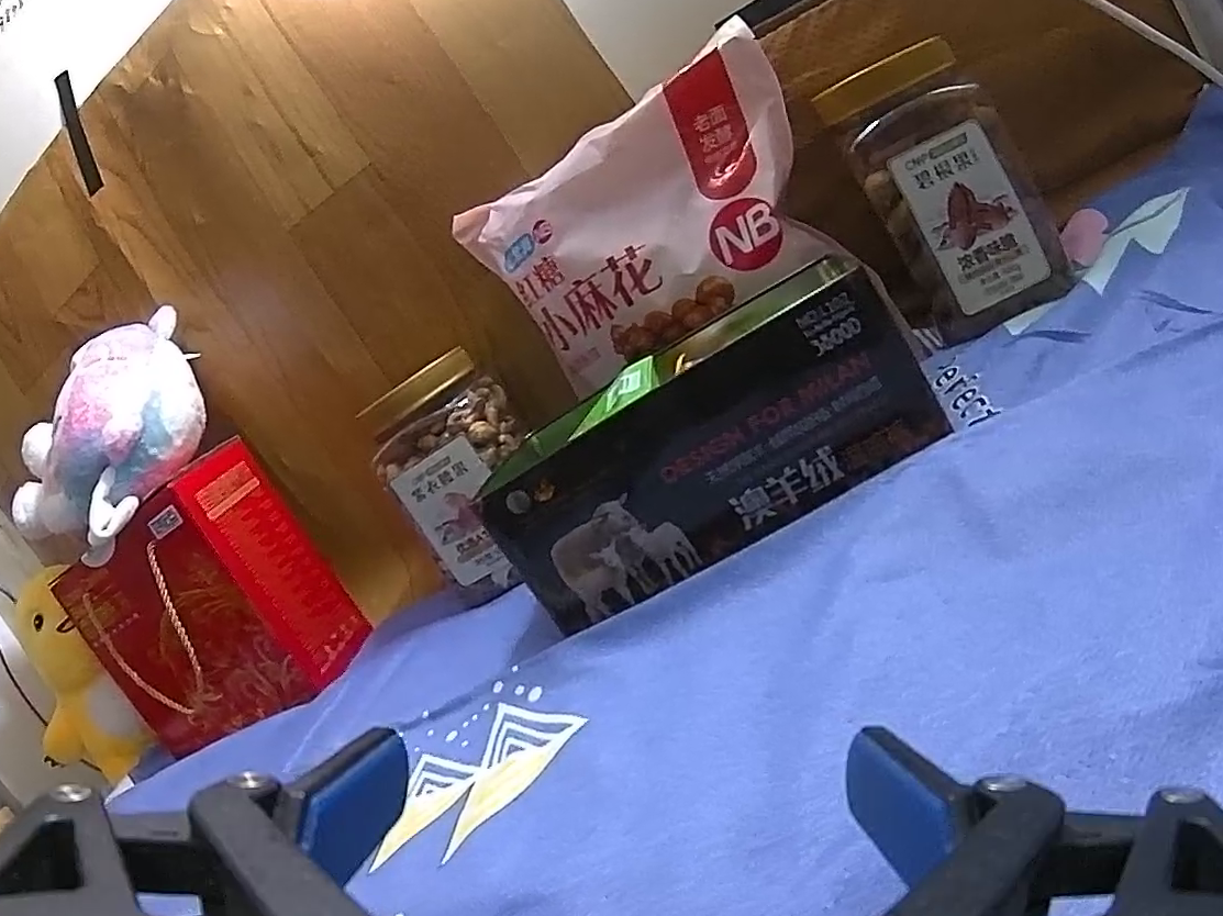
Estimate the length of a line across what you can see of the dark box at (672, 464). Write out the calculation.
Real span ~ 20.0 cm
Opposite edges: (508, 556), (907, 334)
Span in pixels = sqrt((907 - 508)**2 + (556 - 334)**2) = 457 px
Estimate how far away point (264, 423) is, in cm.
62.5
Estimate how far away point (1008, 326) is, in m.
0.384
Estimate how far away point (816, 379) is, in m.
0.323
